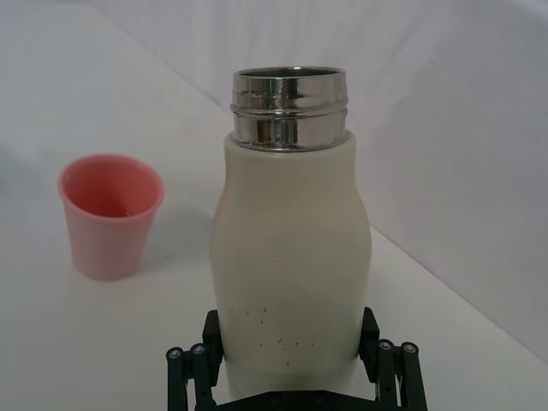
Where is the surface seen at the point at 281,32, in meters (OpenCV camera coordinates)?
(0.006, -0.231, 0.432)

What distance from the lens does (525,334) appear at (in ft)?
1.300

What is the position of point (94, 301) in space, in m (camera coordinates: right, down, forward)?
(-0.140, 0.070, 0.257)

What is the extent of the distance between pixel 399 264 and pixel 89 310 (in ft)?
1.138

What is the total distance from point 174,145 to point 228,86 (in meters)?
0.148

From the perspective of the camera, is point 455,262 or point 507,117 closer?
point 507,117

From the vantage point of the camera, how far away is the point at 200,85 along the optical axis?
21.57 inches

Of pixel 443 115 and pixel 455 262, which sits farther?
pixel 455 262

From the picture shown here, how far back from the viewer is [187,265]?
31.2 cm

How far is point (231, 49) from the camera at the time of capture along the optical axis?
0.486 meters

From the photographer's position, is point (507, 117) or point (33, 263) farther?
point (507, 117)

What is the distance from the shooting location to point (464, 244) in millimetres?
397

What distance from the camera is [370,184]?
0.440 metres

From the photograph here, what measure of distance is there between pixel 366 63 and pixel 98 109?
0.335 m

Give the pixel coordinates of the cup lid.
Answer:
[110, 215]

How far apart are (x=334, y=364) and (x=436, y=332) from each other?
0.283 m

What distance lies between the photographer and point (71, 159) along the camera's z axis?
0.351 m

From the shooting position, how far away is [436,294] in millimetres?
413

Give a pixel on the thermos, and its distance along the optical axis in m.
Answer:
(290, 258), 0.114 m
